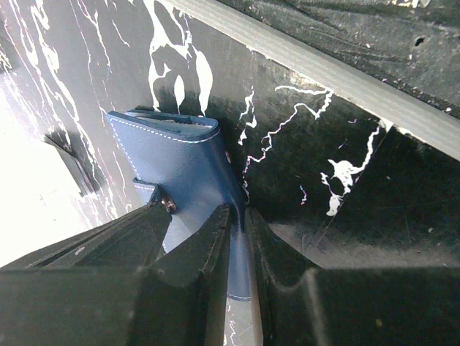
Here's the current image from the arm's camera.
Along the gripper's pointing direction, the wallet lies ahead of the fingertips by 11 millimetres.
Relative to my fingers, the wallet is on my left.
